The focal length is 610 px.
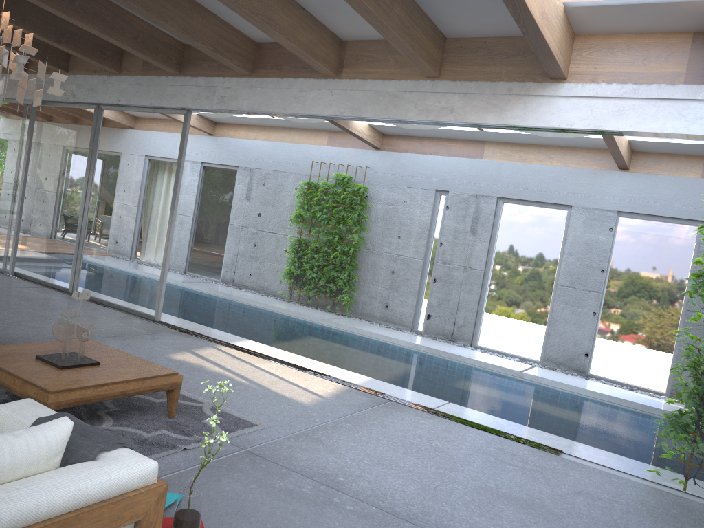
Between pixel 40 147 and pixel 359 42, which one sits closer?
pixel 359 42

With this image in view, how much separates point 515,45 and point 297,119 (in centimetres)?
572

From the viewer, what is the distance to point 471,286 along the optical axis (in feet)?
32.8

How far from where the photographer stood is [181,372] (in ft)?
18.7

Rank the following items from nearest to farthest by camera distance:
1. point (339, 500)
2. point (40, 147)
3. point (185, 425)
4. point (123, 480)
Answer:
1. point (123, 480)
2. point (339, 500)
3. point (185, 425)
4. point (40, 147)

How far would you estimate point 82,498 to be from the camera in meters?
2.22

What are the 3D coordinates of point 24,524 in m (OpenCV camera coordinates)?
(-1.10, 0.88, 2.05)

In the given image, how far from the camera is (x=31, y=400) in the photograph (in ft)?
9.70

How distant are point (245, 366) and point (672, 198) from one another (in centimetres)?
631

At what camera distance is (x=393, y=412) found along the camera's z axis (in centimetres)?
559

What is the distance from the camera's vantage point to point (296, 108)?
6.66 m

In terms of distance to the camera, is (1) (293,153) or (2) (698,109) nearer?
(2) (698,109)

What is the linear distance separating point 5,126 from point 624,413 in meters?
10.0

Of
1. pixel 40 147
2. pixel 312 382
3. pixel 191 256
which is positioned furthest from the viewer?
pixel 191 256

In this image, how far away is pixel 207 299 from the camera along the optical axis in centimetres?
1085

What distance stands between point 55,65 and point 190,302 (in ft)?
13.4

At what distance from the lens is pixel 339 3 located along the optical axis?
216 inches

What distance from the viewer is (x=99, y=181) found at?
8602mm

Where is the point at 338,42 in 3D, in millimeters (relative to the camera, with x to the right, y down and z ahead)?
(-138, -2281, 6293)

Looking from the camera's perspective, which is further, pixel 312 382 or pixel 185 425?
pixel 312 382

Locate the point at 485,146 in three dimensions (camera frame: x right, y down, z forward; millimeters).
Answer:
(2199, -1949, 10080)

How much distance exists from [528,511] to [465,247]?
6510mm

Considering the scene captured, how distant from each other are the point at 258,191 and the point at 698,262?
9170mm
